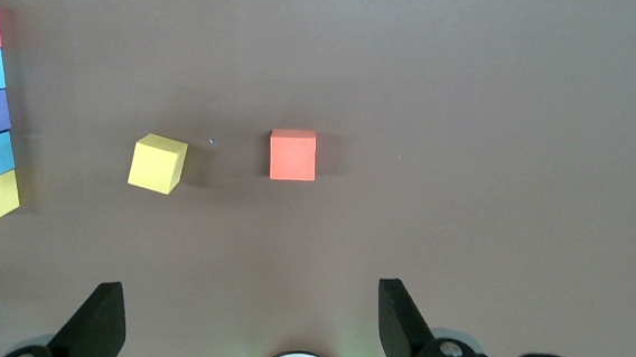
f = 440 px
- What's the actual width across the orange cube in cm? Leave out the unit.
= 6.0
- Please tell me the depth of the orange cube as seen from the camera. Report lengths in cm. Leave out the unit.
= 59.2
